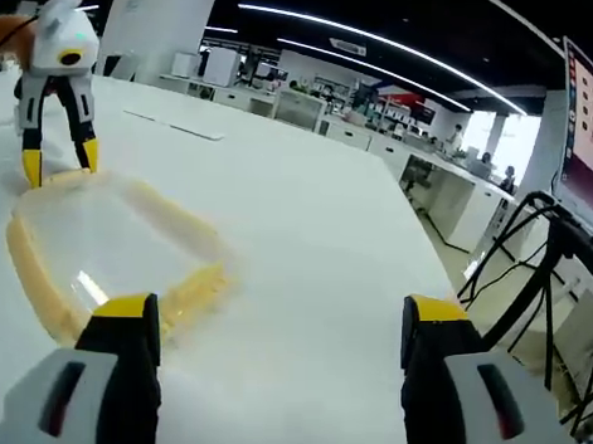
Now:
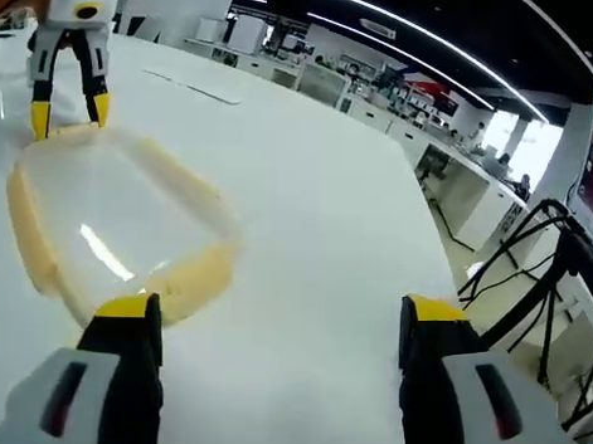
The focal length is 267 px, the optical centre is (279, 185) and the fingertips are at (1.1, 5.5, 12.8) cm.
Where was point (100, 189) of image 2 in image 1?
[98, 233]
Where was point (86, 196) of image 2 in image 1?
[85, 240]
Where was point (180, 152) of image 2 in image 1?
[171, 193]
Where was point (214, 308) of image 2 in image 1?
[212, 330]
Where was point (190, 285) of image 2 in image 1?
[187, 312]
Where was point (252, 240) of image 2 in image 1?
[246, 266]
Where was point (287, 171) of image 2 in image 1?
[276, 201]
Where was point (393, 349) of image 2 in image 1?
[396, 349]
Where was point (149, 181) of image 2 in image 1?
[145, 222]
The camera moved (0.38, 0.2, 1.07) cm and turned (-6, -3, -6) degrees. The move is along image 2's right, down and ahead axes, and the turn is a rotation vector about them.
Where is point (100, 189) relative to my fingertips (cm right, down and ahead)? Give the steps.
Same point in image 1: (98, 233)
Lens distortion: too large to triangulate
Depth ≈ 18.3 cm
Right of the camera ≈ -14.7 cm
Down from the camera ≈ 0.3 cm
From the fingertips = (right, down, depth) − fingertips = (-14.7, 0.3, 18.3) − (1.1, 5.5, 12.8) = (-15.8, -5.2, 5.5) cm
Between the fingers? no
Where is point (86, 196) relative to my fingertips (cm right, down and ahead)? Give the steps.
Same point in image 1: (85, 240)
Lens distortion: too large to triangulate
Depth ≈ 17.0 cm
Right of the camera ≈ -15.3 cm
Down from the camera ≈ 0.9 cm
From the fingertips = (right, down, depth) − fingertips = (-15.3, 0.9, 17.0) − (1.1, 5.5, 12.8) = (-16.4, -4.6, 4.2) cm
Between the fingers? no
